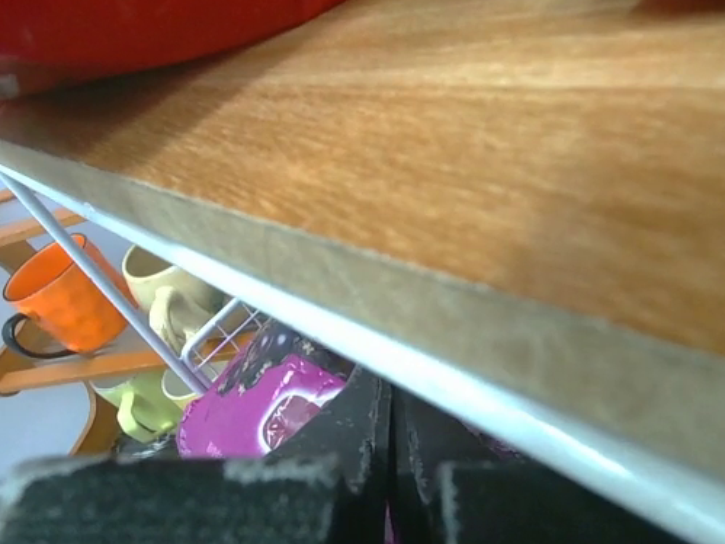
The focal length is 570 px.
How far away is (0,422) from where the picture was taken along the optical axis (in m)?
0.706

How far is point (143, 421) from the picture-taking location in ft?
1.843

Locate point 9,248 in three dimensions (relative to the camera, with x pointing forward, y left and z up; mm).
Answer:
(618, 370, 25)

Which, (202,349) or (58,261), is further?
(58,261)

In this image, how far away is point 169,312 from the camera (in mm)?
420

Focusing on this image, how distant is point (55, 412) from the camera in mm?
749

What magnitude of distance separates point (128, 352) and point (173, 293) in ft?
0.450

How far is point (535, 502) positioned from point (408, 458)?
49 mm

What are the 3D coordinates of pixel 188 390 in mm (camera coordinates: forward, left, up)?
(528, 159, -109)

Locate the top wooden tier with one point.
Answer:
(539, 124)

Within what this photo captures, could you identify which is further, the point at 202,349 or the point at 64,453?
the point at 64,453

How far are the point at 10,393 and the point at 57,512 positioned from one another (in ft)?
2.184

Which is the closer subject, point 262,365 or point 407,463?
point 407,463

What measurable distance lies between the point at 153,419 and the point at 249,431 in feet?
1.479

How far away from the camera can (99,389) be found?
1.881 ft

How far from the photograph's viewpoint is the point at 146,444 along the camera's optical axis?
0.672m

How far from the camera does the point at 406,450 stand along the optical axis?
0.083 m

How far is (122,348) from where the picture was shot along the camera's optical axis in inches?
21.62
